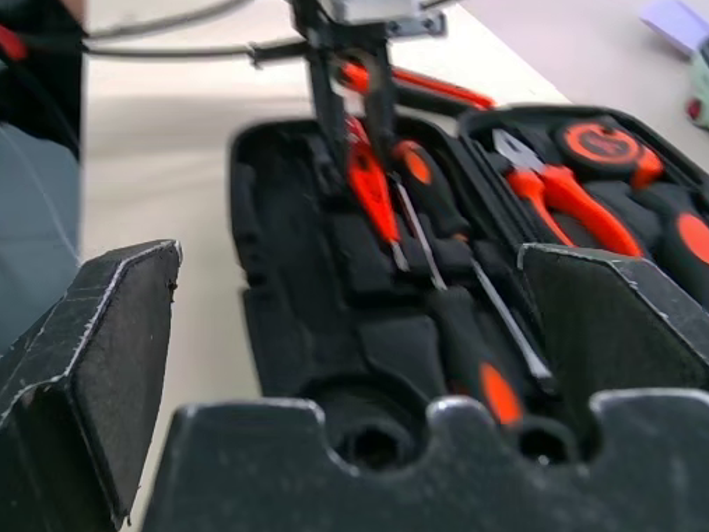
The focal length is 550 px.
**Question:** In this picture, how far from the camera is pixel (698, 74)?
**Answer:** 46.3cm

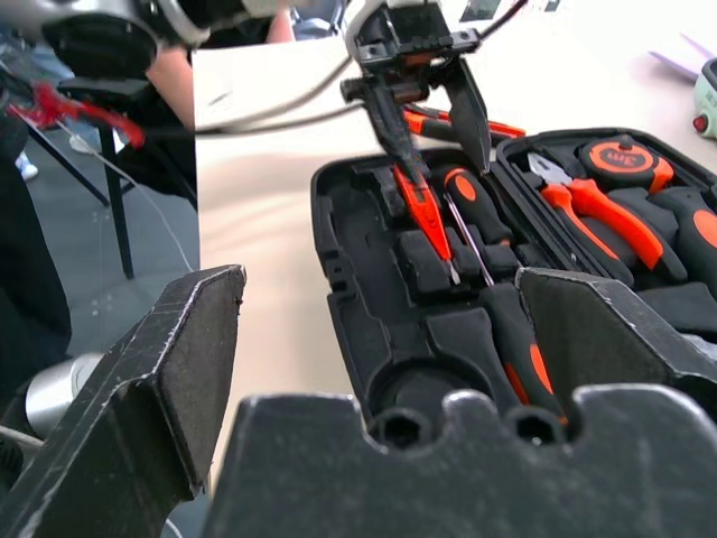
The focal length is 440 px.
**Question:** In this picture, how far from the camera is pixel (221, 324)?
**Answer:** 8.4cm

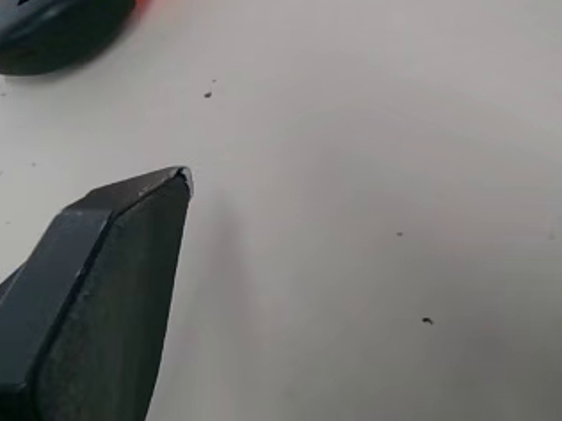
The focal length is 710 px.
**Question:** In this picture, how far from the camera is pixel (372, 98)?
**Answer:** 12.4cm

